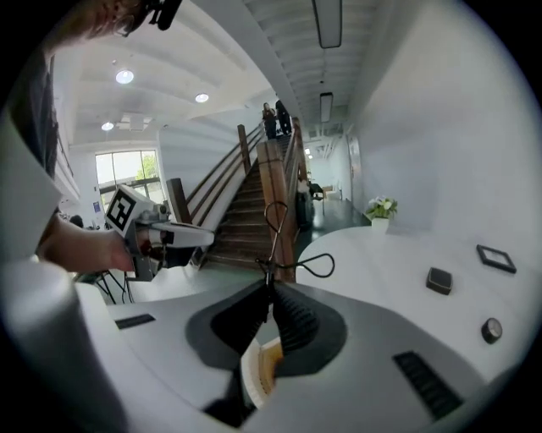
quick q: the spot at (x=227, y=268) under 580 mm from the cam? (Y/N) N
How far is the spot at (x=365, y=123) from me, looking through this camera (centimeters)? 158.9 cm
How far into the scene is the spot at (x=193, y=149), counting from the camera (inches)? 65.0 in
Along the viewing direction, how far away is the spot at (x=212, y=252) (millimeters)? 1568 mm
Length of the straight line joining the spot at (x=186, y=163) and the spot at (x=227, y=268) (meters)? 1.540 m
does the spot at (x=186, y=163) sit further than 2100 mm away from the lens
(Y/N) N
